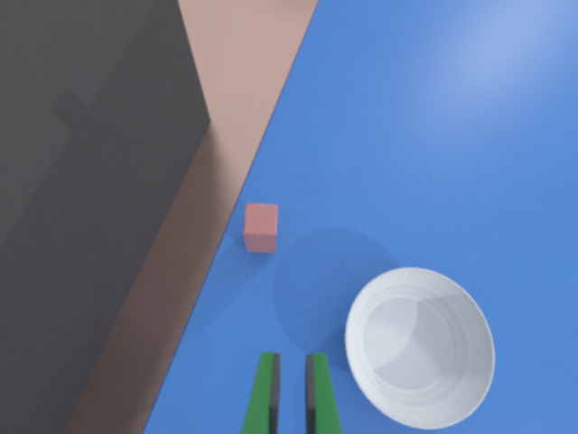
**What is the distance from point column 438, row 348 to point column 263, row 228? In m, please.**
0.184 m

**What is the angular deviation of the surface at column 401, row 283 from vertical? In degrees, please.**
36°

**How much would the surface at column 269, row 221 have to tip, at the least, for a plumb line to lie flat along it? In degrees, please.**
90°

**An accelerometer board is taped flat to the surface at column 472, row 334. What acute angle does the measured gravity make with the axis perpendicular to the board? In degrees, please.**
57°

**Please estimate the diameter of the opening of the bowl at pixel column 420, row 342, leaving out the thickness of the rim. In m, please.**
0.115 m

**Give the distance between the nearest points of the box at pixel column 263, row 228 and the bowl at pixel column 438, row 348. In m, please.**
0.079 m

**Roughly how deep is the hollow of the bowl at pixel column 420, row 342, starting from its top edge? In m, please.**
0.031 m

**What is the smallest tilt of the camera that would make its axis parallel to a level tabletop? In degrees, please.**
71°

